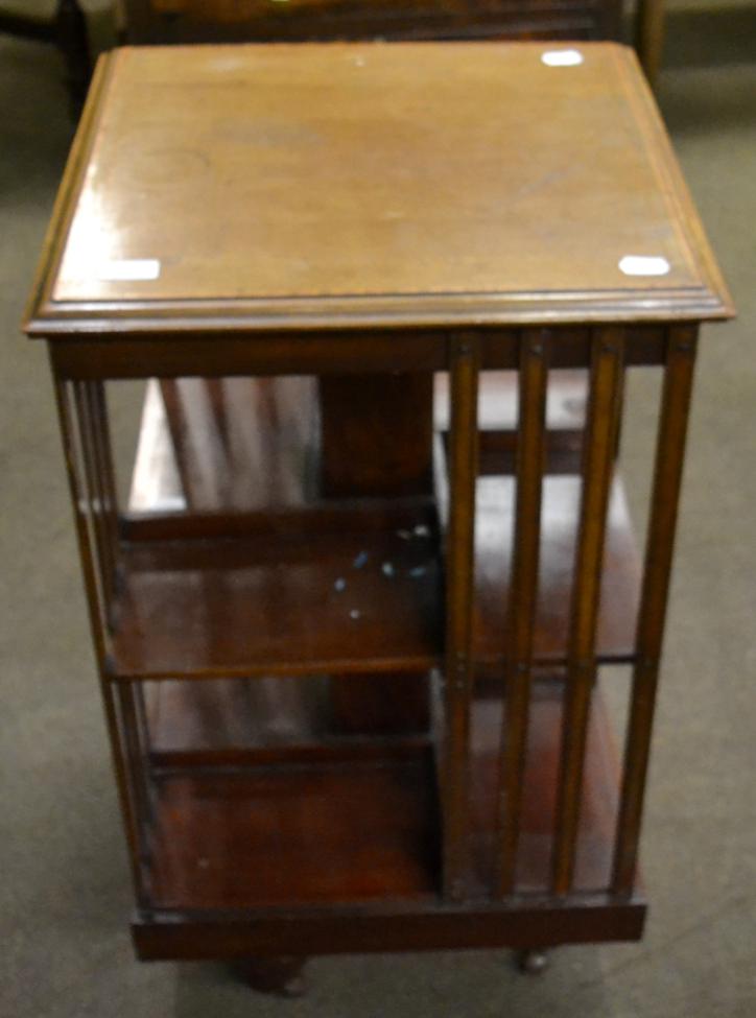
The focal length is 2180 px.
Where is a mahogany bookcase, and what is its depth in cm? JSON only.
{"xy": [371, 481], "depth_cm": 193.0}
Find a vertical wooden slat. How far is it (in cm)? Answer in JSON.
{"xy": [654, 593], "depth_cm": 171.7}
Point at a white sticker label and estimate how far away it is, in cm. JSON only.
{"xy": [128, 268], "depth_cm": 160.2}
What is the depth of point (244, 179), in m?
1.700
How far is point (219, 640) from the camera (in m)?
1.778
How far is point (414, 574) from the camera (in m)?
1.822
